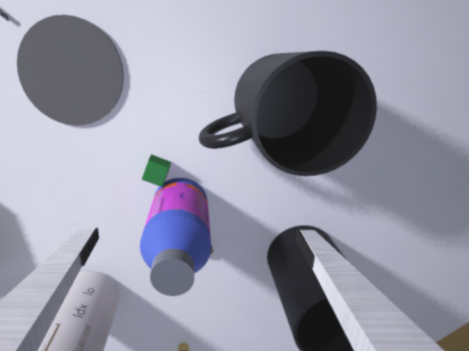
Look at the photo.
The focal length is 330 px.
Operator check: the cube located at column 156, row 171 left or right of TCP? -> left
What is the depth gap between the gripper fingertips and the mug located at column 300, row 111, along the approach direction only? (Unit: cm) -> 15.4 cm
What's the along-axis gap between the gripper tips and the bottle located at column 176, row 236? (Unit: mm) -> 56 mm
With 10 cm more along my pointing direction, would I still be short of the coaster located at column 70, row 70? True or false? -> true
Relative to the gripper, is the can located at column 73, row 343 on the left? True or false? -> true
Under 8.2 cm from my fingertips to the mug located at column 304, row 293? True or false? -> false
